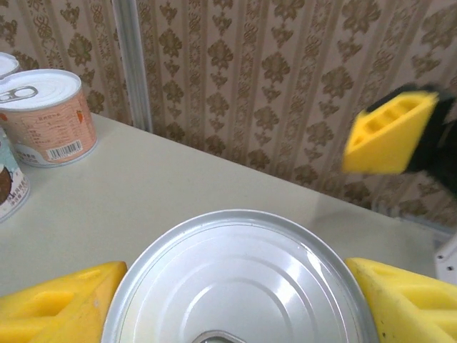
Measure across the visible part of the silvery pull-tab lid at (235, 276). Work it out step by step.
Actual size: about 6.6 cm
Opposite edges: (126, 276), (352, 276)
Size in pixels = 352 - 126 = 226 px
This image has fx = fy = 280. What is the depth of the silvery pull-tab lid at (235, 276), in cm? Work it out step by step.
Distance = focal length * actual size / size in pixels = 280 * 6.6 / 226 = 8.2 cm
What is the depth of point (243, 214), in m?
0.092
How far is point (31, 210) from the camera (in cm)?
22.2
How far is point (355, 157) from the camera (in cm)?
17.2
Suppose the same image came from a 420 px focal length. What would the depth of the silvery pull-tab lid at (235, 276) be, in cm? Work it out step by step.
Distance = focal length * actual size / size in pixels = 420 * 6.6 / 226 = 12.3 cm
